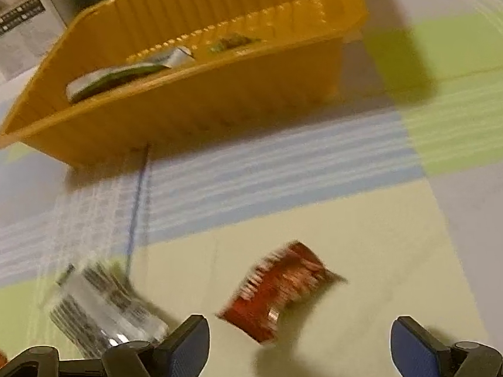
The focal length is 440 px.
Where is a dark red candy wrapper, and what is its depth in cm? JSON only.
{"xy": [286, 278], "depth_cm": 19.0}
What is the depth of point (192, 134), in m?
0.29
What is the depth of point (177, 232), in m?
0.24
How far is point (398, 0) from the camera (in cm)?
33.1
